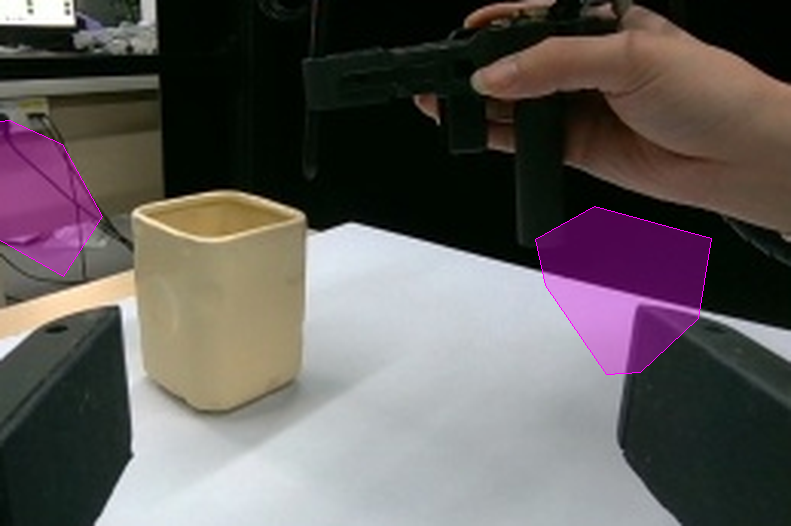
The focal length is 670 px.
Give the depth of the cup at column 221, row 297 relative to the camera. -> 0.350 metres
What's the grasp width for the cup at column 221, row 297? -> 0.095 metres
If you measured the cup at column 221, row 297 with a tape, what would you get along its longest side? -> 0.139 metres
